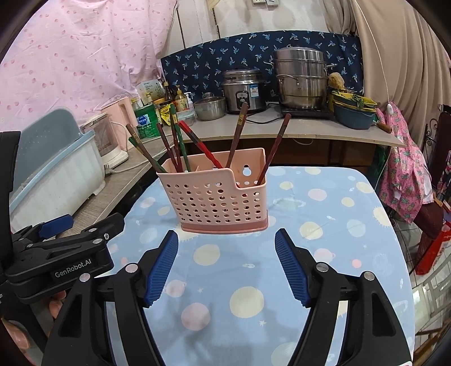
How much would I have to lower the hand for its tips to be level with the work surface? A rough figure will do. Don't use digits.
one hundred sixty-seven millimetres
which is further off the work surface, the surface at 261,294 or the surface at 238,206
the surface at 238,206
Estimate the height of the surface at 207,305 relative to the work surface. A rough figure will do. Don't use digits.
zero millimetres
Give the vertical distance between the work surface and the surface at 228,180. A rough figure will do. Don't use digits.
one hundred twenty-three millimetres
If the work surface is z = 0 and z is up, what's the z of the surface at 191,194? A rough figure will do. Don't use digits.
ninety-nine millimetres
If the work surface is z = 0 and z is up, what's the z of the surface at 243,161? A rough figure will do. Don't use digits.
one hundred twenty-one millimetres
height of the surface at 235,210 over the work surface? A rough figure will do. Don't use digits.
fifty-seven millimetres
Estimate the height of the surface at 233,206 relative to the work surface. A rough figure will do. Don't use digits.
sixty-seven millimetres
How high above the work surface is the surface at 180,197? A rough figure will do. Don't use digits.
ninety millimetres
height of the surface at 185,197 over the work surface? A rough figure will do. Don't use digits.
ninety-one millimetres
